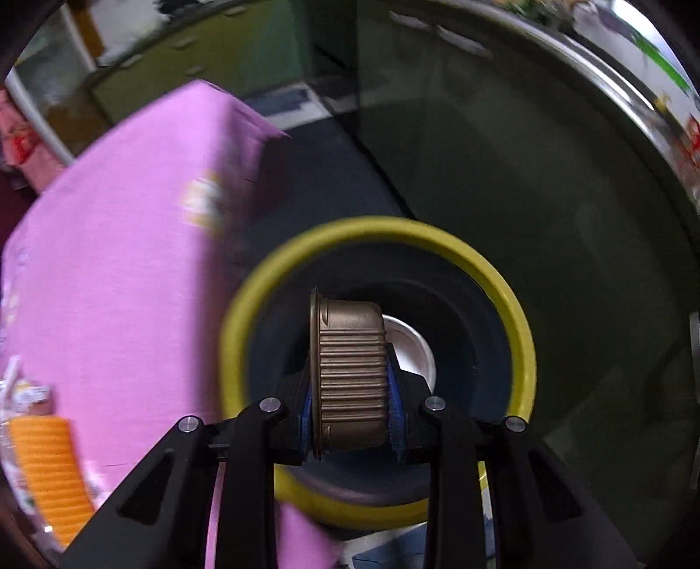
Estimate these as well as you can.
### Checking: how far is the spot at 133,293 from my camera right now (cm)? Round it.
roughly 15 centimetres

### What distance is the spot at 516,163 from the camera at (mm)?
roughly 362 millimetres

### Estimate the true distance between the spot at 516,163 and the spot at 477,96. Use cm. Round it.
roughly 15 centimetres

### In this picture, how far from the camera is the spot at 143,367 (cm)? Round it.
roughly 13 centimetres

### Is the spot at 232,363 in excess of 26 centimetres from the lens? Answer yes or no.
no

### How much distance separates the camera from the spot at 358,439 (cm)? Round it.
roughly 8 centimetres

